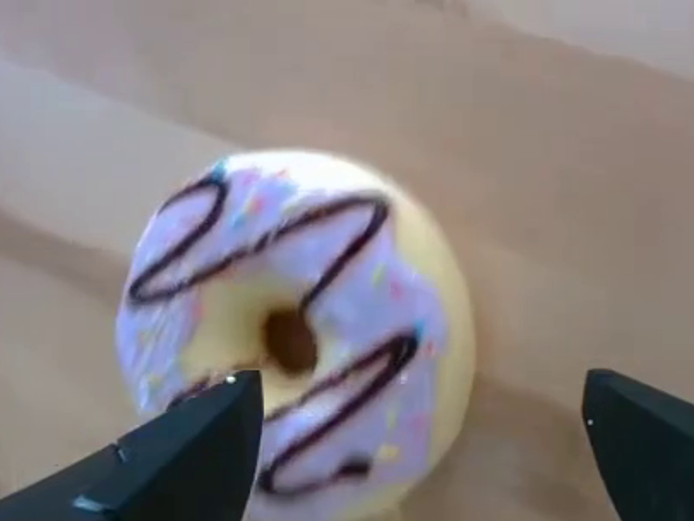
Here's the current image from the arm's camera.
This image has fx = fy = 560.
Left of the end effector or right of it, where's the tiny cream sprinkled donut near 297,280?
Left.
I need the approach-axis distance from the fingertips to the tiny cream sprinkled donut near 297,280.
Approximately 0.009 metres.
